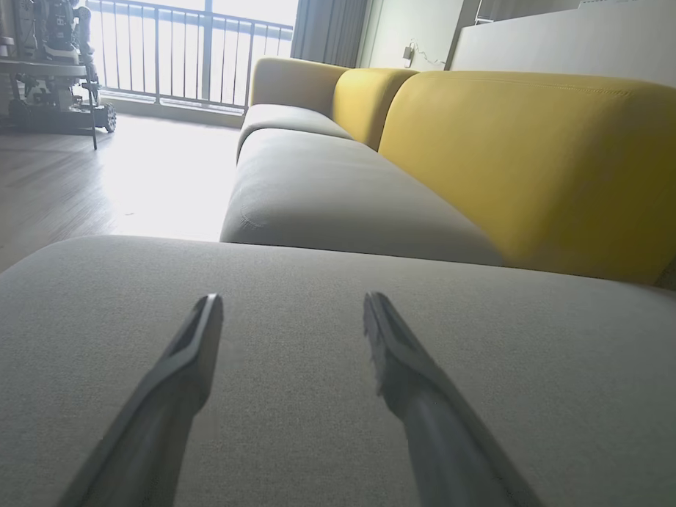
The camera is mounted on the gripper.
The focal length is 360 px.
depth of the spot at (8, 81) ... 2.24 meters
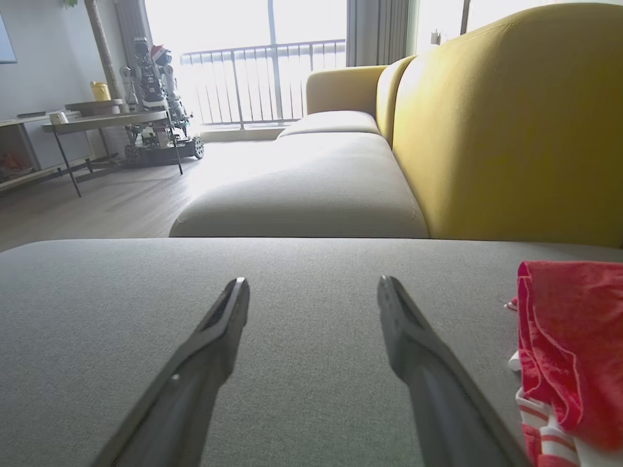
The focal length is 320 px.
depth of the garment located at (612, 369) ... 0.19 meters
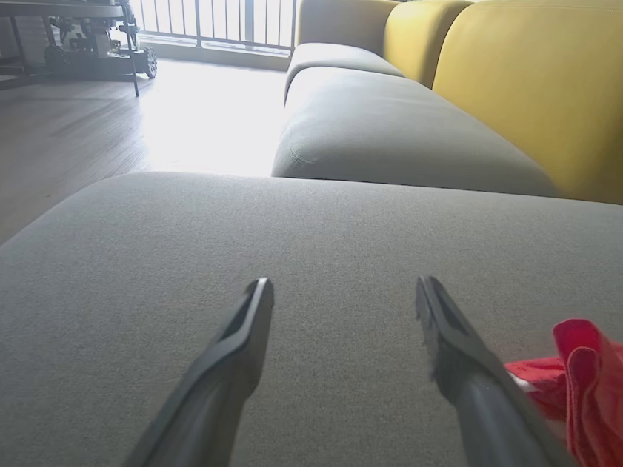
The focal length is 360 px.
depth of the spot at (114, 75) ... 2.55 meters
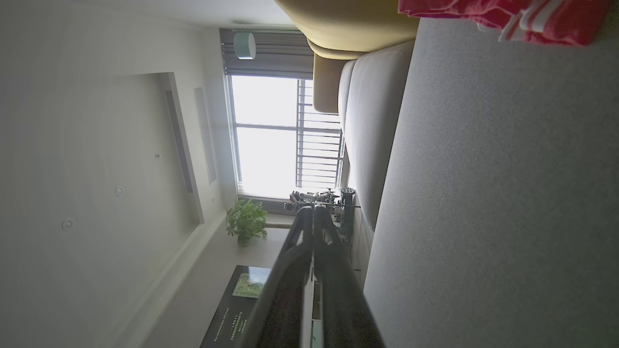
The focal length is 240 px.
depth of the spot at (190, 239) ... 3.44 meters
